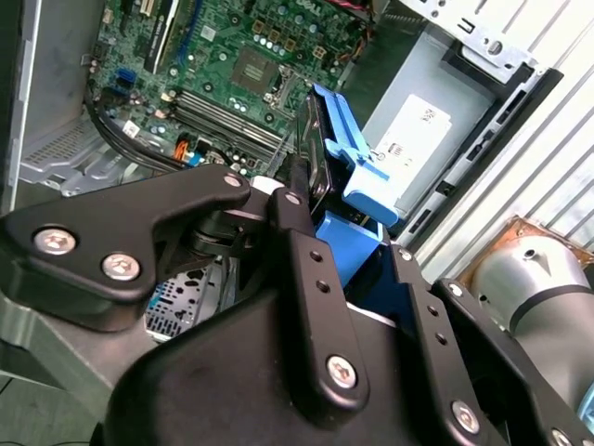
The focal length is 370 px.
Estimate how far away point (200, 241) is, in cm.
10.1
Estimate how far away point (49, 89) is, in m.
0.333
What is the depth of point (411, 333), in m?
0.087
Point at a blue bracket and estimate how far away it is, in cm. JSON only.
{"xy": [369, 190], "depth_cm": 13.0}
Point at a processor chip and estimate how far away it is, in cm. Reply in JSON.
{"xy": [254, 70], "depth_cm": 39.3}
